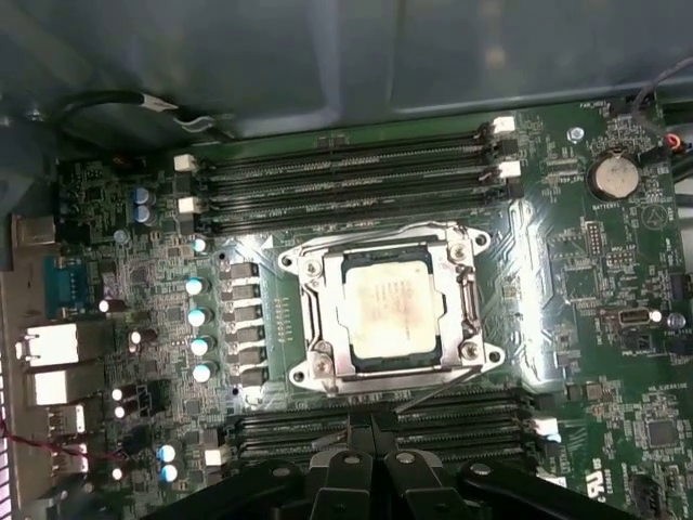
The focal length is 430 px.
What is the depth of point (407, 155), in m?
0.210
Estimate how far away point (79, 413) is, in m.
0.196
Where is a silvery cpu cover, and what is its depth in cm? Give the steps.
Position in the image: (456, 303)
Opposite edges: (303, 320), (476, 298)
Span in the image = √((476 - 303)² + (320 - 298)²) = 174 px
Physical span ≈ 8.2 cm
Depth = focal length × physical span / span in the image = 430 × 8.2 / 174 = 20.3 cm
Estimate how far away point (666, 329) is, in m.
0.203
